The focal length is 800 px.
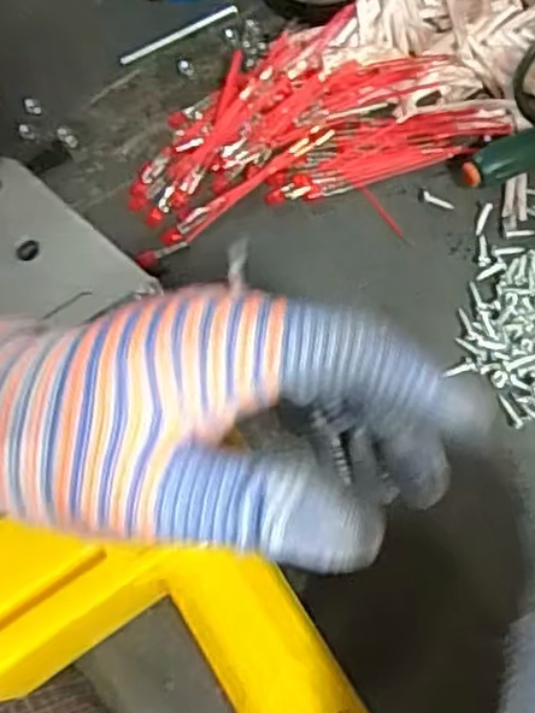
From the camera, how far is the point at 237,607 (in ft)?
0.862

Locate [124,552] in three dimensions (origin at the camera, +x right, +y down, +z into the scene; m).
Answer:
(-0.042, 0.060, 0.268)

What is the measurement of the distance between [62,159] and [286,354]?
201 millimetres

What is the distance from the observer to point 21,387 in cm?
21.6

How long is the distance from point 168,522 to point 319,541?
0.122 ft

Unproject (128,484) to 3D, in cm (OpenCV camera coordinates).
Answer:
(-3.2, 3.0, 20.7)

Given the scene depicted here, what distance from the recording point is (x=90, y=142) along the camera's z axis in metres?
0.363

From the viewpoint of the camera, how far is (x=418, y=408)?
206 mm

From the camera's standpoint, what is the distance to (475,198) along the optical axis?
13.01 inches

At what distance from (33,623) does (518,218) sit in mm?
231

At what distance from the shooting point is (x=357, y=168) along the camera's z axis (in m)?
0.339

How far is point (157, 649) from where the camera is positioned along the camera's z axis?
31.2cm

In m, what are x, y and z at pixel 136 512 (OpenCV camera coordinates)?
(-0.030, 0.037, 0.207)

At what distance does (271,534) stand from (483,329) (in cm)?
15.5

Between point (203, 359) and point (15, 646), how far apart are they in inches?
4.75

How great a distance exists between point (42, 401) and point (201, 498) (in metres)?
0.046

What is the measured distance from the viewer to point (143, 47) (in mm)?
368

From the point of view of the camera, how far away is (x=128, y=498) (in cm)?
20.7
